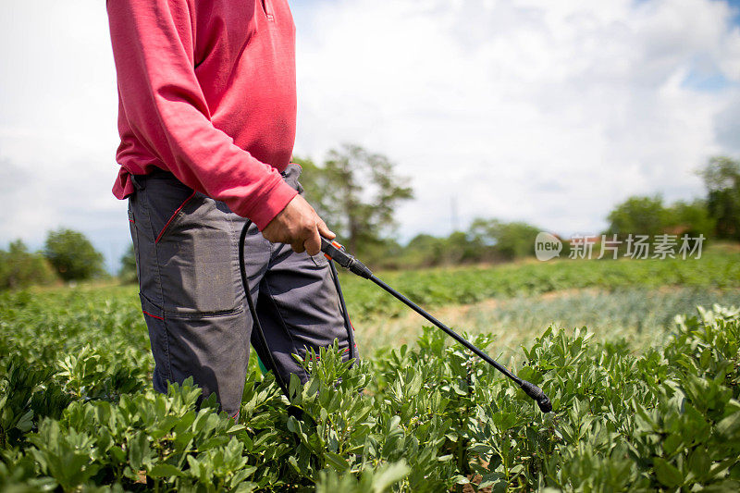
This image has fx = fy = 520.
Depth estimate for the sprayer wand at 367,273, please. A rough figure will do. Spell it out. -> One hundred thirty-three centimetres.
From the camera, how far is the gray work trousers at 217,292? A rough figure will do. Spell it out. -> One hundred seventeen centimetres.
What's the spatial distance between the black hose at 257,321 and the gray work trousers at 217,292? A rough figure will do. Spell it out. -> Sixteen centimetres.
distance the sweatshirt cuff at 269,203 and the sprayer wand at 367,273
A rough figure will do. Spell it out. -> Thirty-five centimetres.
